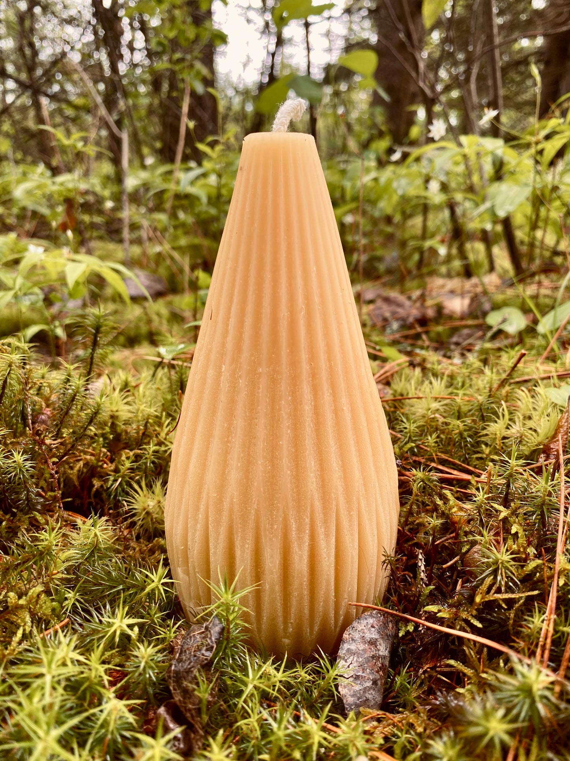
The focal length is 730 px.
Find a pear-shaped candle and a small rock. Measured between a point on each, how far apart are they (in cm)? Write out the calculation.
Pear-shaped candle: at (283, 416), depth ≈ 21.7 cm
Small rock: at (365, 660), depth ≈ 21.4 cm
Offset across the image ≈ 7.5 cm
Depth offset = 21.7 - 21.4 = 0.3 cm
Distance = √(offset across the image² + depth offset²) = √(7.5² + 0.3²) = 7.5 cm
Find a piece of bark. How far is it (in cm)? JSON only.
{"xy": [186, 683], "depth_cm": 19.2}
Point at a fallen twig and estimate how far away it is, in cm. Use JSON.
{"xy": [448, 630], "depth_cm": 20.7}
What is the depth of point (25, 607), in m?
0.209
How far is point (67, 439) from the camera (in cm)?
28.0
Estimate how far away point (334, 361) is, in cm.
22.2
